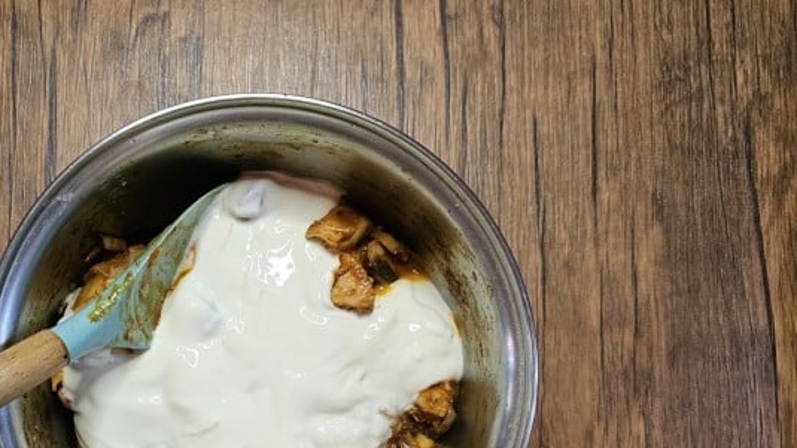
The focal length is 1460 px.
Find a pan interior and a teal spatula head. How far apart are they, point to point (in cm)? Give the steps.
Pan interior: at (139, 213), depth ≈ 57.8 cm
Teal spatula head: at (133, 293), depth ≈ 53.7 cm
Offset across the image ≈ 3.4 cm
Depth offset = 57.8 - 53.7 = 4.1 cm
Straight-line distance = √(offset across the image² + depth offset²) = √(3.4² + 4.1²) = 5.3 cm
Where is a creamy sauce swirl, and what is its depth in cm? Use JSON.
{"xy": [264, 380], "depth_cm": 56.2}
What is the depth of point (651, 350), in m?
0.623
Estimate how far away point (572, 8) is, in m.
0.630
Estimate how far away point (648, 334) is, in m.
0.624
